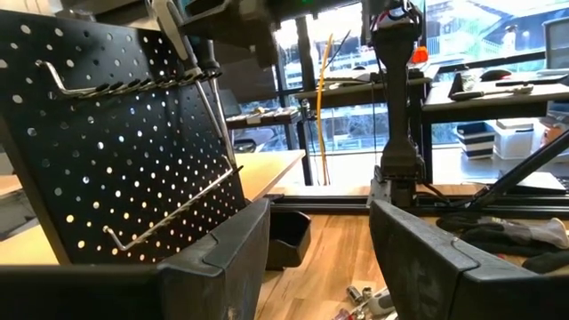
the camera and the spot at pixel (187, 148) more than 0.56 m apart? no
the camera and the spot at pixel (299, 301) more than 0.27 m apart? yes
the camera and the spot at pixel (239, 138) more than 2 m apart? yes
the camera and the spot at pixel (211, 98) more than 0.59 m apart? no
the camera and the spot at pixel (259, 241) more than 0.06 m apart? yes
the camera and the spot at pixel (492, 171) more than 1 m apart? yes
